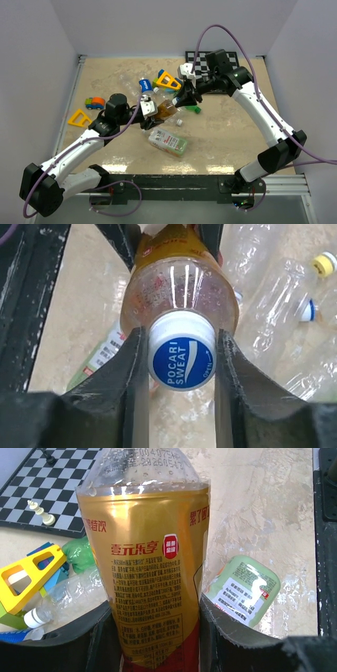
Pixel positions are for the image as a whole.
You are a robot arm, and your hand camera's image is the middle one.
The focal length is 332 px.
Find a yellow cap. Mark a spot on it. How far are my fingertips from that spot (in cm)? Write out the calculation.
Where the fingertips would meet: at (184, 338), depth ≈ 14.9 cm
Yellow cap: at (323, 263), depth ≈ 43.2 cm
Forward = object depth - fingertip depth = 43.2 - 14.9 = 28.3 cm
Right of the fingertips ≈ 18.0 cm
Down from the fingertips ≈ -6.4 cm
Straight-line distance = √(forward² + right² + down²) = √(28.3² + 18.0² + (-6.4)²) = 34.1 cm
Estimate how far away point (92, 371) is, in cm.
35.7
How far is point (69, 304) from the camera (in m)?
0.457
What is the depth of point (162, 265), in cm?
16.3
